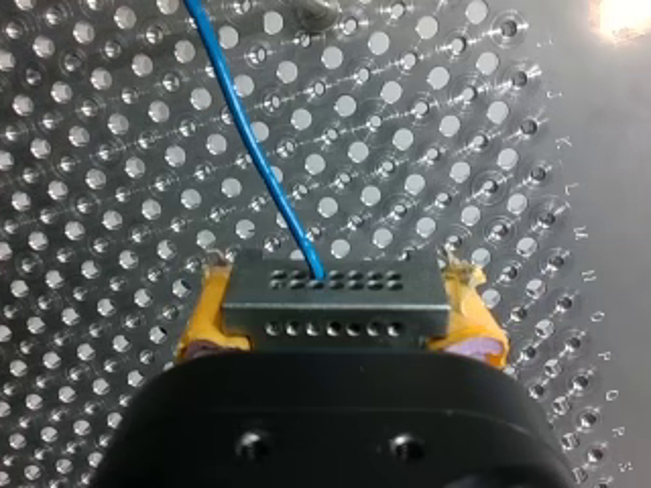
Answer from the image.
Q1. I'd like the distance from the camera to point column 483, row 208.
1. 83.4 centimetres 2. 49.2 centimetres 3. 29.0 centimetres 4. 17.1 centimetres
A1. 3. 29.0 centimetres

Q2. I'd like the distance from the camera to point column 603, row 316.
1. 8.3 centimetres 2. 29.6 centimetres 3. 15.7 centimetres
A2. 2. 29.6 centimetres

Q3. I'd like the distance from the camera to point column 621, row 88.
1. 58.4 centimetres 2. 85.9 centimetres 3. 39.7 centimetres 4. 27.0 centimetres
A3. 4. 27.0 centimetres

Q4. I'd like the distance from the camera to point column 17, row 82.
1. 51.3 centimetres 2. 18.0 centimetres 3. 30.4 centimetres
A4. 3. 30.4 centimetres

Q5. I'd like the distance from the camera to point column 232, row 169.
1. 71.0 centimetres 2. 30.2 centimetres 3. 108.9 centimetres 4. 46.3 centimetres
A5. 2. 30.2 centimetres

Q6. I'd like the distance from the camera to point column 145, row 354.
1. 58.4 centimetres 2. 33.6 centimetres 3. 19.3 centimetres
A6. 2. 33.6 centimetres

